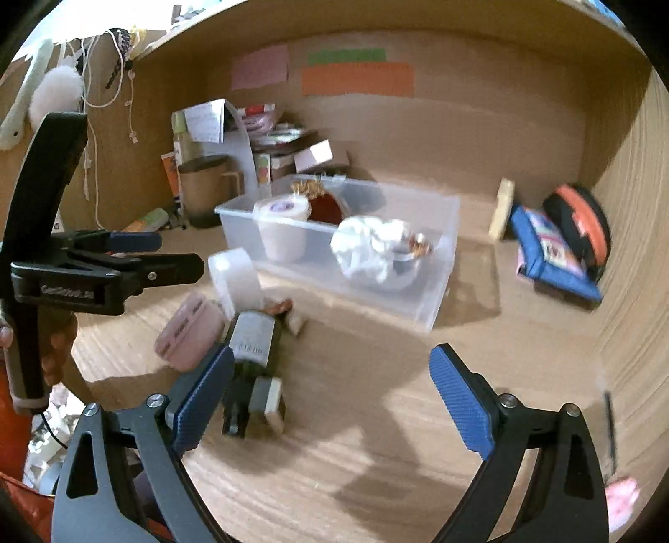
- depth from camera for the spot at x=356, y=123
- About 400mm.
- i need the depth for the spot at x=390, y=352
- About 201mm.
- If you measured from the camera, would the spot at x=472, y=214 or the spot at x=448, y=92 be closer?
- The spot at x=448, y=92.
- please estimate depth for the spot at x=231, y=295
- About 201mm.
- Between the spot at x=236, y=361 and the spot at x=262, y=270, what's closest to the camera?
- The spot at x=236, y=361.
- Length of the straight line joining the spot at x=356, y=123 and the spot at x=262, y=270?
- About 310mm.
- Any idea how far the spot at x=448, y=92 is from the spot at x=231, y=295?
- About 425mm.
